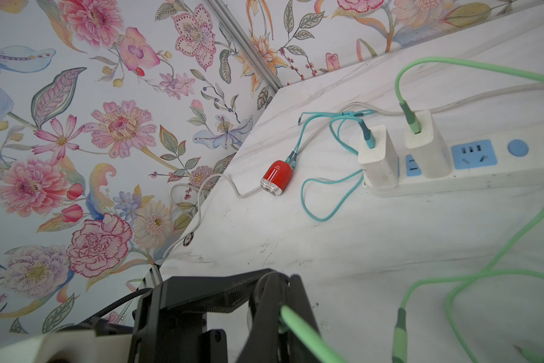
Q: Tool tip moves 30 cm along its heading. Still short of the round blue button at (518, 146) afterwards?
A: No.
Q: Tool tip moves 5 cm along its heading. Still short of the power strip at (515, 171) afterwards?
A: Yes.
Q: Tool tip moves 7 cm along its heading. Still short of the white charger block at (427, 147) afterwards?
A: Yes.
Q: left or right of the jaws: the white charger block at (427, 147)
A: I'm going with right.
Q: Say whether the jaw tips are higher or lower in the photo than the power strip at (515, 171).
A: In the photo, the jaw tips appear lower than the power strip at (515, 171).
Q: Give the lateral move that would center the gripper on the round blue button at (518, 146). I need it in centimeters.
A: For the round blue button at (518, 146): 23.5 cm right.
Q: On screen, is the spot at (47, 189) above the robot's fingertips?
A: Yes.
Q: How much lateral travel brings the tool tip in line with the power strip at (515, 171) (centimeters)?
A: I'd say 22.4 cm right.
